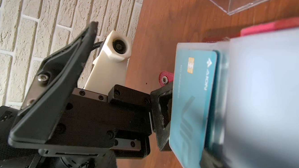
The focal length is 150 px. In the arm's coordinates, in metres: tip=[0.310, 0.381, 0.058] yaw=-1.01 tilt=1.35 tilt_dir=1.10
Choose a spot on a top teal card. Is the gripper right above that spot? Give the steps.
Top teal card: pixel (193, 104)
Going straight down, the gripper lands at: (190, 159)
Gap right in the image: about 0.015 m
Gap up in the image: about 0.031 m
Image right, in the arm's axes = (cos(yaw), sin(yaw)) = (cos(-1.01), sin(-1.01)) = (0.532, -0.847)
Image up, in the arm's axes = (-sin(yaw), cos(yaw)) = (0.847, 0.532)
Move = gap right * image right + gap up * image up = 0.015 * (0.532, -0.847) + 0.031 * (0.847, 0.532) = (0.034, 0.004) m
Target = tip + move = (0.310, 0.381) + (0.034, 0.004) = (0.344, 0.385) m
Length of the move = sqrt(0.034^2 + 0.004^2) = 0.034 m
Lined up (within 0.02 m)? 0.034 >= 0.02, so no
